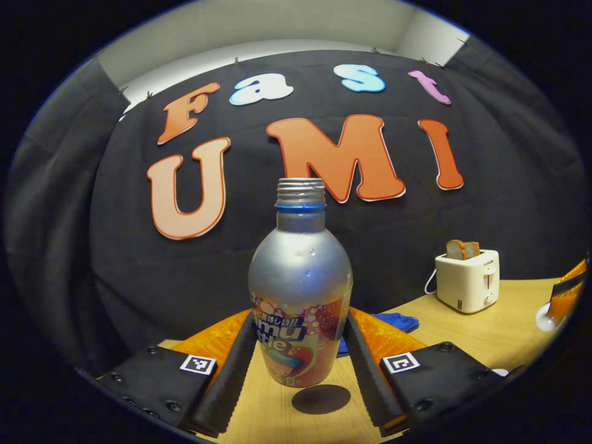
> How far off is the spot at <209, 349> from whoever took this picture in millimeters?
76
> How far off is the spot at <131, 261> from whoever took this picture in millimeters?
386
> How far off is the spot at <372, 167> from whoever took this picture in millimeters?
461
> How far off is the spot at <398, 347> from whoever took this picture in millimeters?
72
> How far off is the spot at <436, 324> from whoever took this picture in millimeters?
279
> How far off is the spot at <333, 274> from whoever took this picture in millimeters?
95
> How far from the camera would you say the spot at <237, 197> is in millimeters?
444
